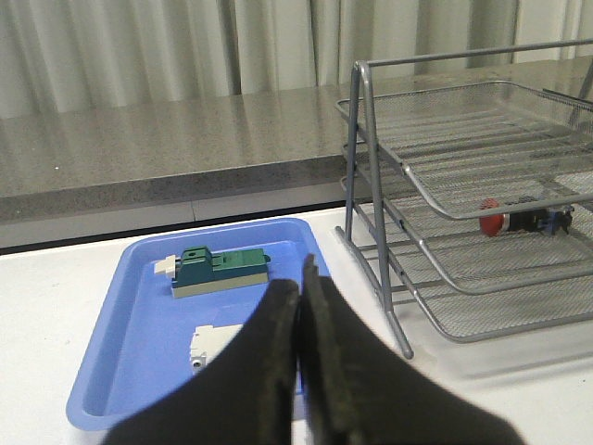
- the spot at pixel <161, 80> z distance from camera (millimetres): 1194
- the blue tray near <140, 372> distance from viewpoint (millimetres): 454
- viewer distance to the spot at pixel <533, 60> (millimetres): 1293
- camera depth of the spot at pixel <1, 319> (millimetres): 556
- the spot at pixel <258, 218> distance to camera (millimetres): 762
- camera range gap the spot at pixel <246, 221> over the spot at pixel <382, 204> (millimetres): 246
